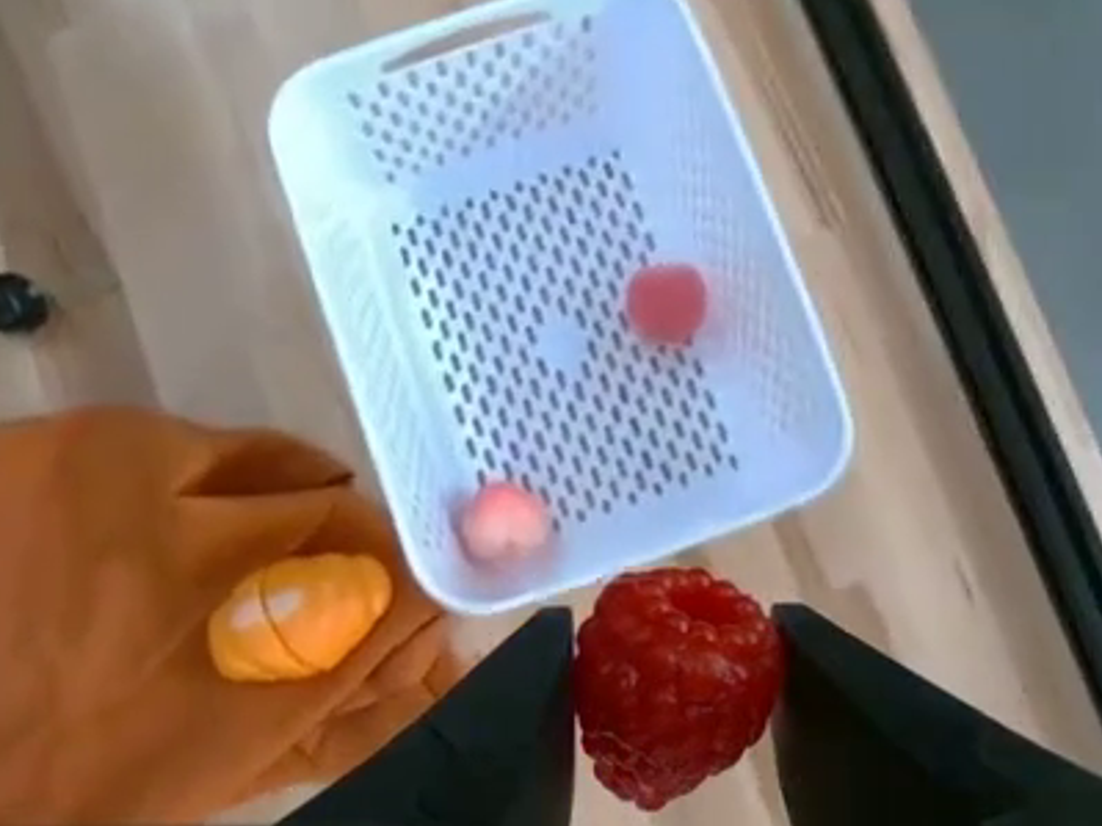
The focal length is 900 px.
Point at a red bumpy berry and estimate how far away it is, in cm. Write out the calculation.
Position in the image: (669, 678)
Opposite edges: (619, 577), (723, 768)
Apparent size = sqrt((723 - 619)^2 + (768 - 577)^2) = 217 px
Physical size: about 2.3 cm
Distance = focal length * physical size / apparent size = 900 * 2.3 / 217 = 9.5 cm
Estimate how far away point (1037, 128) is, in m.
1.319
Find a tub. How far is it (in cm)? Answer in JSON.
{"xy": [556, 296], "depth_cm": 37.5}
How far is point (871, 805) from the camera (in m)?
0.074
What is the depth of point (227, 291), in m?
0.377
